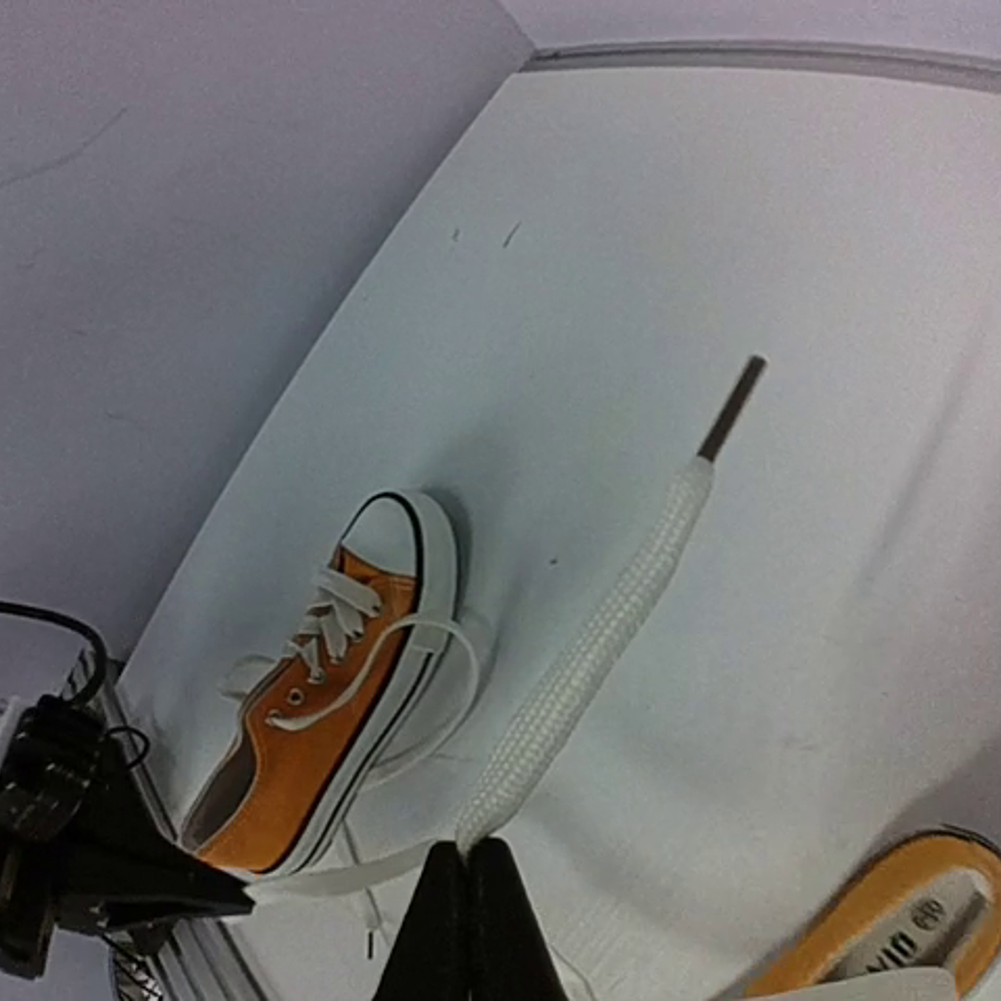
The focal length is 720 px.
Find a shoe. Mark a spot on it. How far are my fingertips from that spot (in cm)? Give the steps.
Where the fingertips would meet: at (488, 860), depth ≈ 9.4 cm
Shoe: at (328, 707), depth ≈ 36.5 cm
Forward = object depth − fingertip depth = 36.5 − 9.4 = 27.1 cm
Right of the fingertips ≈ -7.9 cm
Down from the fingertips ≈ 5.8 cm
Total distance = √(forward² + right² + down²) = √(27.1² + (-7.9)² + 5.8²) = 28.8 cm
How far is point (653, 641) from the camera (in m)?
0.321
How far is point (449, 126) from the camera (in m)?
0.641
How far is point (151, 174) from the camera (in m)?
0.494
